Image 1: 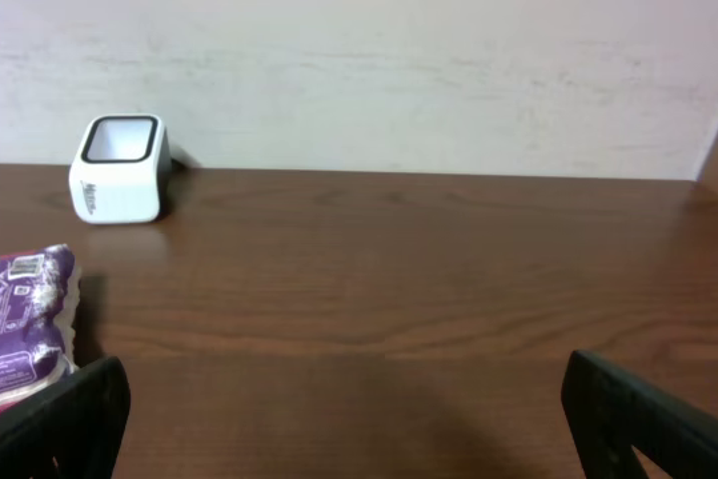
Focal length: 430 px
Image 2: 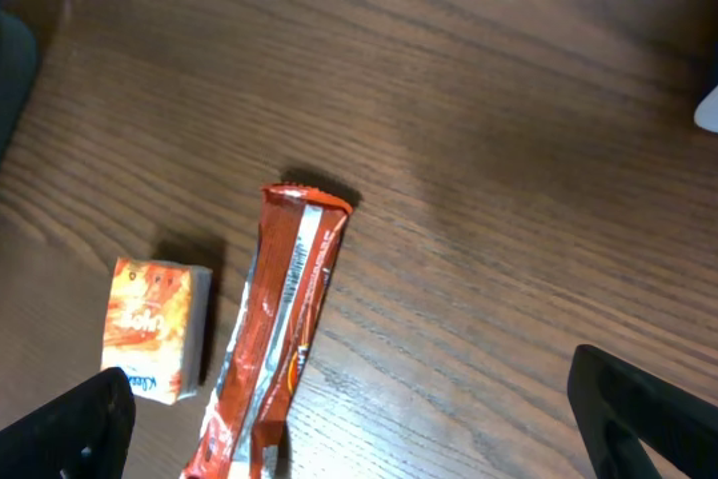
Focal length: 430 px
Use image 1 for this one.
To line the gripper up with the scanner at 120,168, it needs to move 22.8cm to the left.
